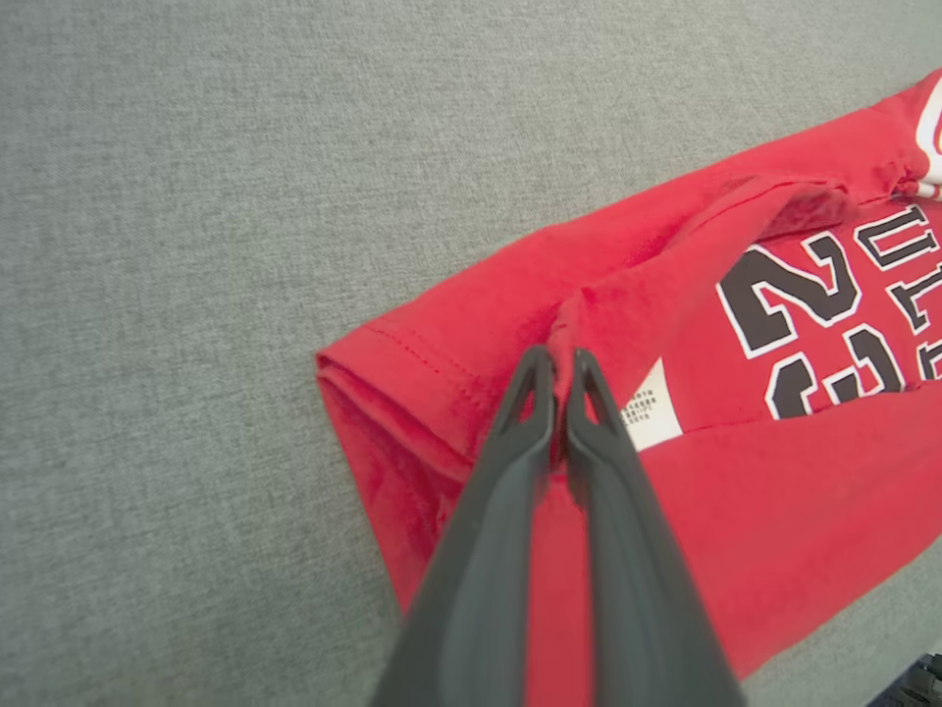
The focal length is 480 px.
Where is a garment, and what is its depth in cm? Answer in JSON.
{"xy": [829, 273], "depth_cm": 21.2}
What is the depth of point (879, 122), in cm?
25.2
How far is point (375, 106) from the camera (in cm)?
16.9
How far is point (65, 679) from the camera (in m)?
0.10
